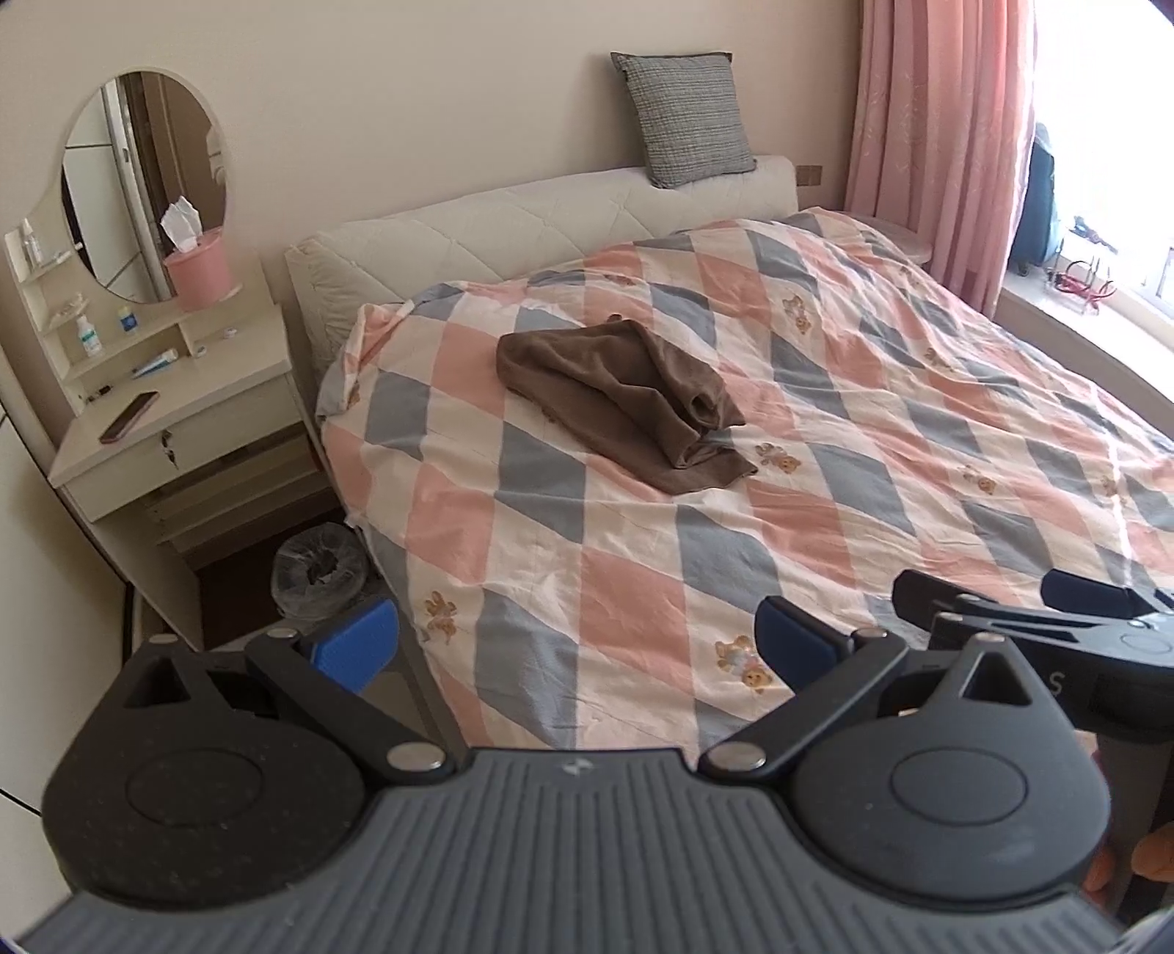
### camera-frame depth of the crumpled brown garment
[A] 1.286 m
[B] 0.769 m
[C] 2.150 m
[B]

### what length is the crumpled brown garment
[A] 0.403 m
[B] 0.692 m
[A]

